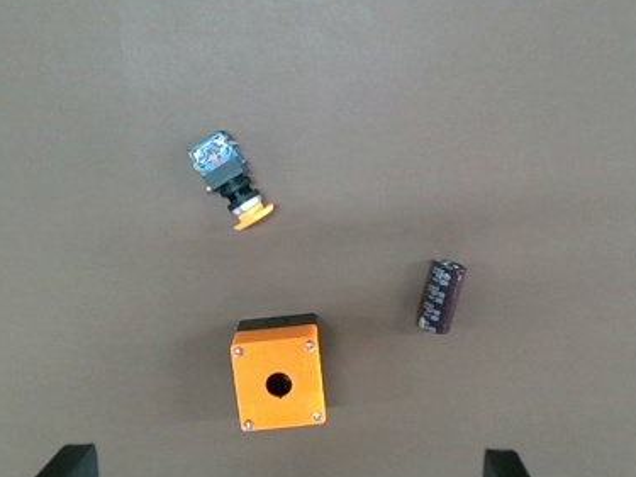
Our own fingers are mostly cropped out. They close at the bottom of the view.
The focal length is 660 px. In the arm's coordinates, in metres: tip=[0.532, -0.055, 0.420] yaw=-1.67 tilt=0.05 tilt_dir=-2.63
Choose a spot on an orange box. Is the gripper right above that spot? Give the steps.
Orange box: at (278, 374)
Spot straight below the gripper: (308, 218)
Offset right in the picture ≈ -0.027 m
Offset up in the picture ≈ -0.124 m
Picture right, in the arm's axes = (cos(yaw), sin(yaw)) = (cos(-1.67), sin(-1.67)) = (-0.099, -0.995)
Picture up, in the arm's axes = (-sin(yaw), cos(yaw)) = (0.995, -0.099)
Move = offset right × picture right + offset up × picture up = -0.027 × (-0.099, -0.995) + (-0.124) × (0.995, -0.099) = (-0.121, 0.039) m
Target = tip + move = (0.532, -0.055) + (-0.121, 0.039) = (0.411, -0.016) m
Length of the move = √((-0.121)² + 0.039²) = 0.127 m
Lined up (within 0.02 m)? 0.127 ≥ 0.02, so no
